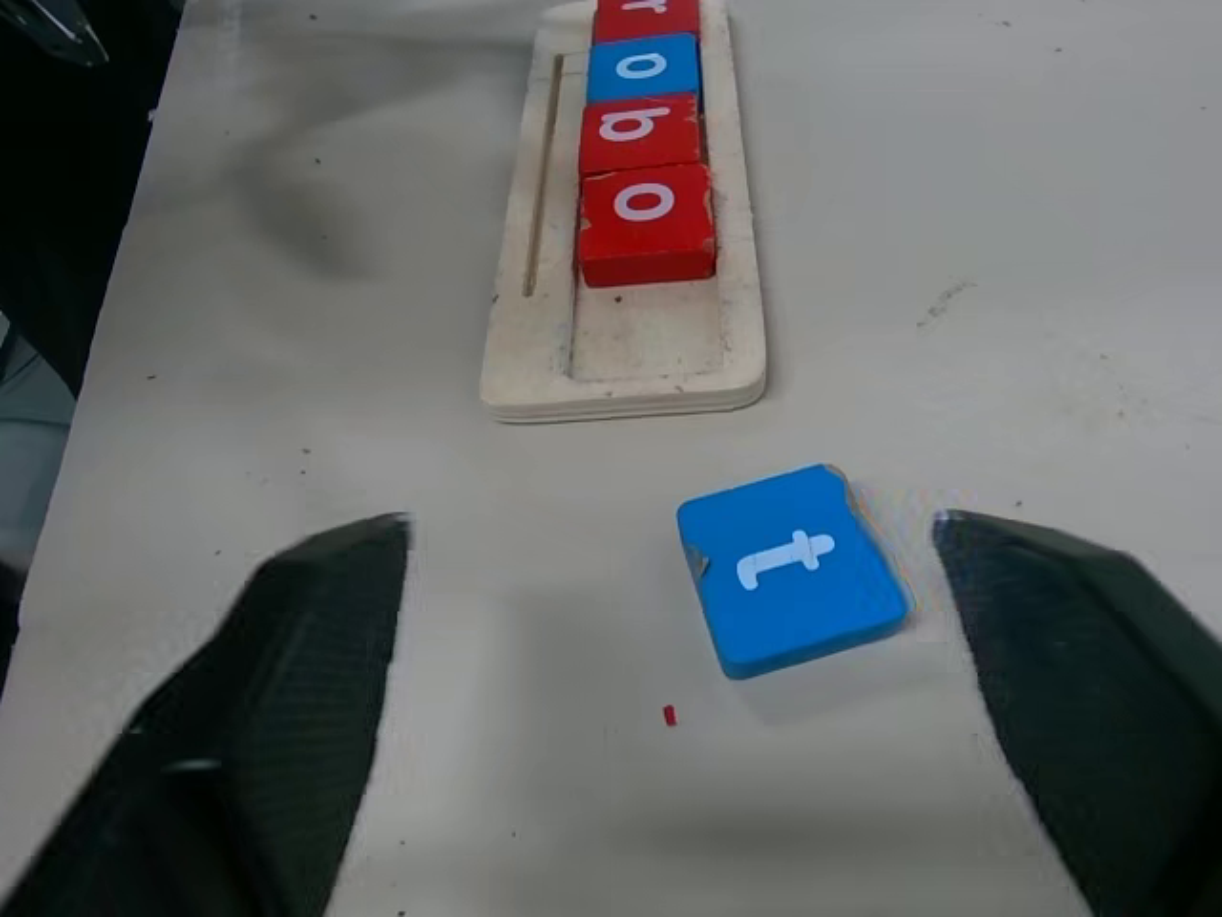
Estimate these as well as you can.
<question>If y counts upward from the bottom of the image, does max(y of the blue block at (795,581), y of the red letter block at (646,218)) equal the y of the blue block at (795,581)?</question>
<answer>no</answer>
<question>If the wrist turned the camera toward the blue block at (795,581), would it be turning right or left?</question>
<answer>right</answer>
